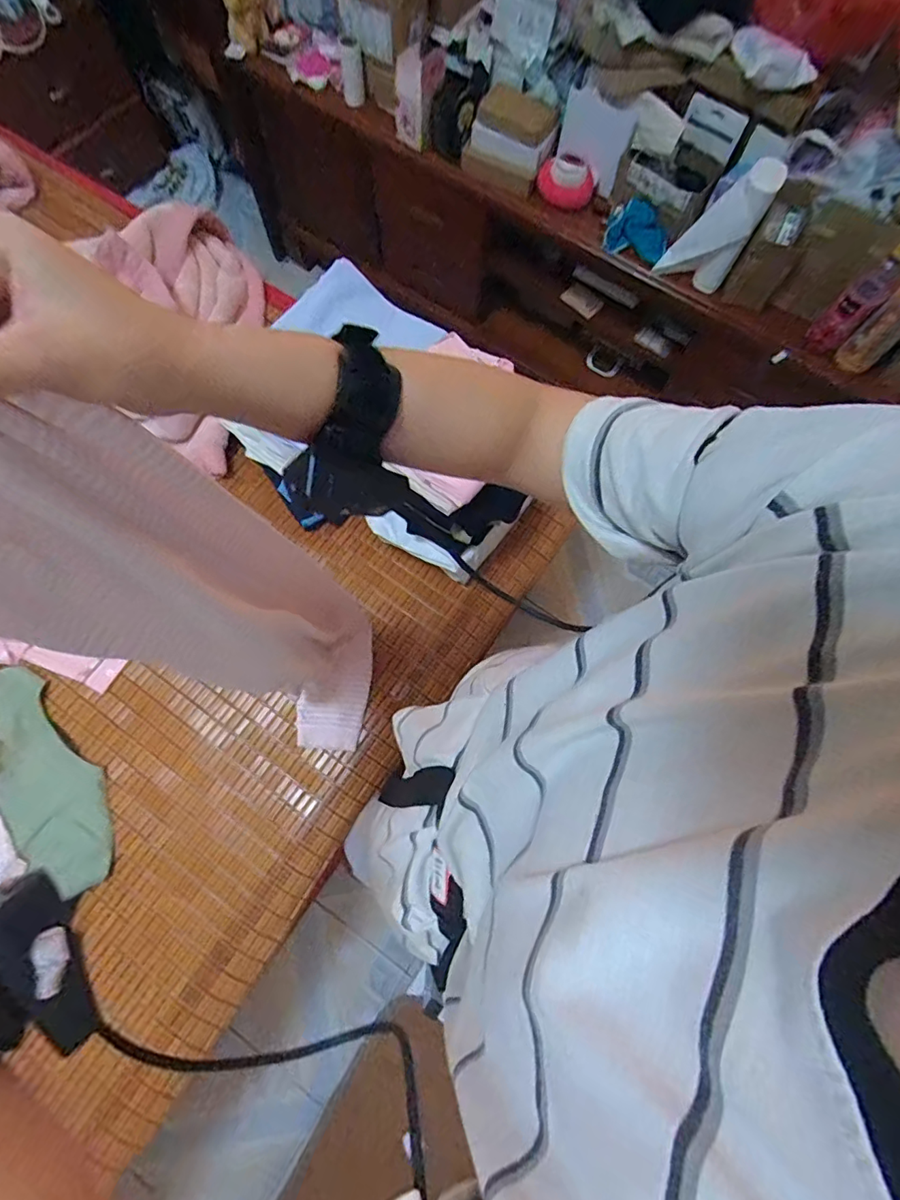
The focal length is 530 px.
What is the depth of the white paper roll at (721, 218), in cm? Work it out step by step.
Edges: (786, 165), (692, 281)
True size ≈ 26.9 cm
Apparent size = √((786 − 692)² + (281 − 165)²) = 149 px
Depth = focal length × true size / apparent size = 530 × 26.9 / 149 = 95.7 cm
